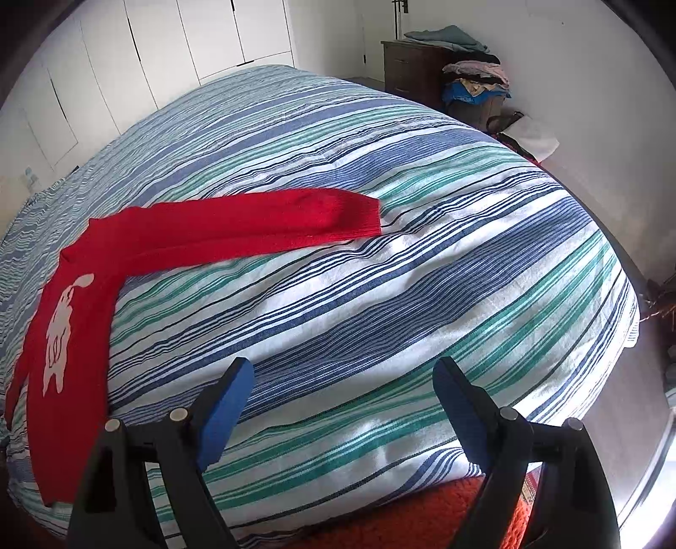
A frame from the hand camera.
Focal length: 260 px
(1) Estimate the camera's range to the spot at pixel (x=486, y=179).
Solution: 273 mm.
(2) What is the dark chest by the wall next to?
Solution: The dark chest is next to the bed.
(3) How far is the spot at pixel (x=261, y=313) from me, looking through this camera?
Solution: 218 mm.
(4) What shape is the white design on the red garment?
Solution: The white design is shaped like an animal.
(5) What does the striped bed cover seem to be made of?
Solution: It seems to be made of woven fabric.
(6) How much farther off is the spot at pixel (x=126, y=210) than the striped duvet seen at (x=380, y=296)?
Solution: 132 mm.
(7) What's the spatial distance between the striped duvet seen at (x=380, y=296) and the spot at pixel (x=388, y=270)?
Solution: 27 mm.
